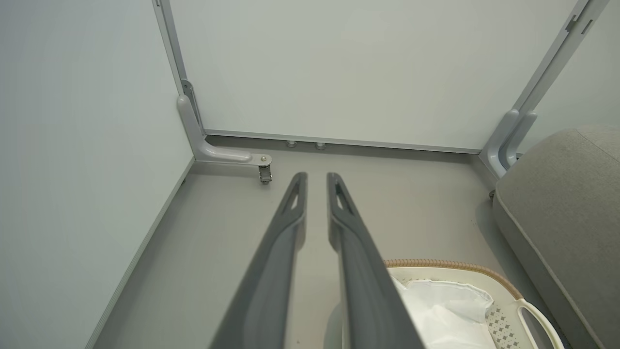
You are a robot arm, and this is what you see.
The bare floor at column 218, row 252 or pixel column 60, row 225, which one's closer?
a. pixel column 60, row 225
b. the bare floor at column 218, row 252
a. pixel column 60, row 225
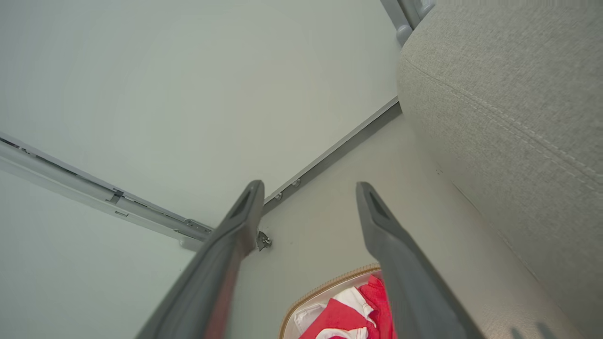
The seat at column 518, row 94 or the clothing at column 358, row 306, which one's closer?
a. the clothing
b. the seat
b. the seat
